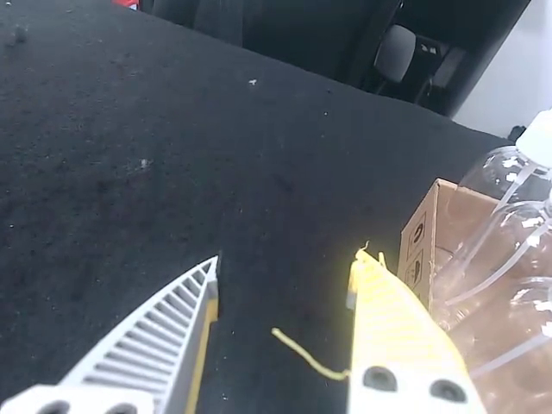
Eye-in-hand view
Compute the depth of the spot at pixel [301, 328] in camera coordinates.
Depth: 26.8 cm.
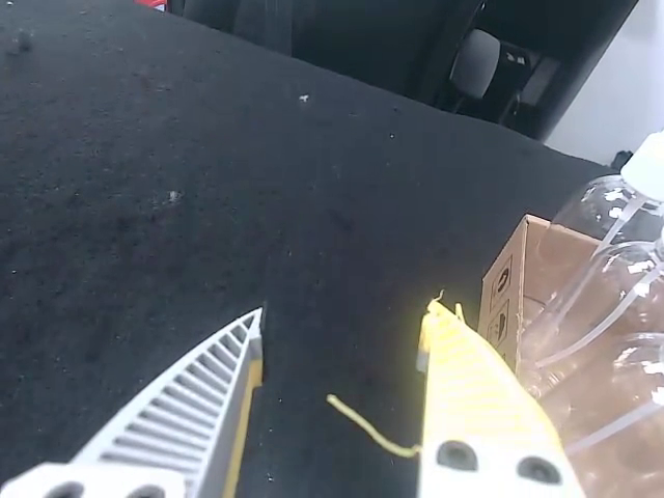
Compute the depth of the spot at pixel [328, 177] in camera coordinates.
Depth: 40.1 cm.
